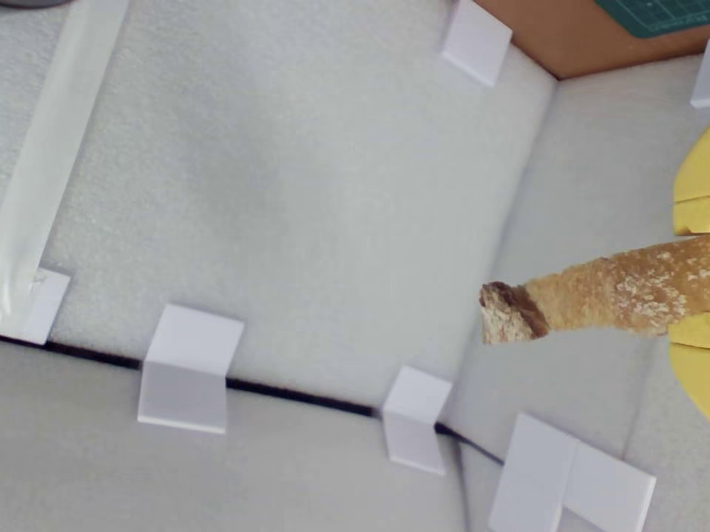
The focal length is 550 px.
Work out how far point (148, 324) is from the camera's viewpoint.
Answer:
18.7 inches
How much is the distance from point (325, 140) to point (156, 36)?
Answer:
6.2 inches
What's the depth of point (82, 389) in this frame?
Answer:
17.2 inches
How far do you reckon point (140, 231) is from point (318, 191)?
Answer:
6.1 inches
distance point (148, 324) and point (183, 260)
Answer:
2.4 inches
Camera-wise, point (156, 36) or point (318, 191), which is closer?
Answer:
point (156, 36)
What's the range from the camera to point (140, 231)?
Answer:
17.9 inches
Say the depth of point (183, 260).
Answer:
18.7 inches
